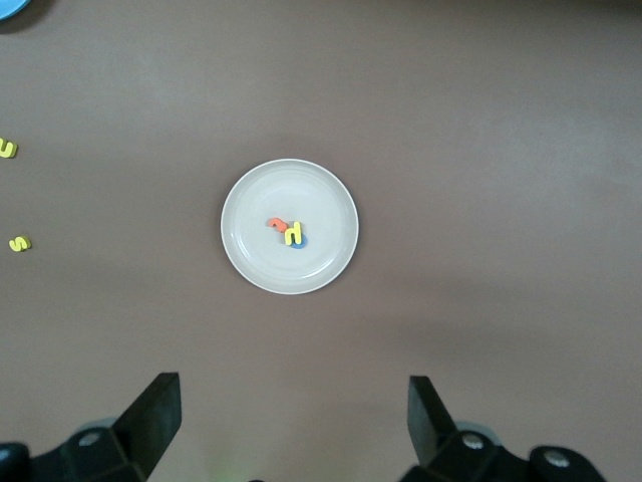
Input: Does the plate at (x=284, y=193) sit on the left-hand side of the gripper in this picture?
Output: yes
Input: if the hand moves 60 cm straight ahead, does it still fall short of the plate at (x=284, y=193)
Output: no
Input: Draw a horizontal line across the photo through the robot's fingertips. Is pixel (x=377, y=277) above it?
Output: yes
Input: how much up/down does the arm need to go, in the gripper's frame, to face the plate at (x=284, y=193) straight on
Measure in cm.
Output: up by 8.4 cm
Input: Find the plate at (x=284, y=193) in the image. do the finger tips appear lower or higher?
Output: lower
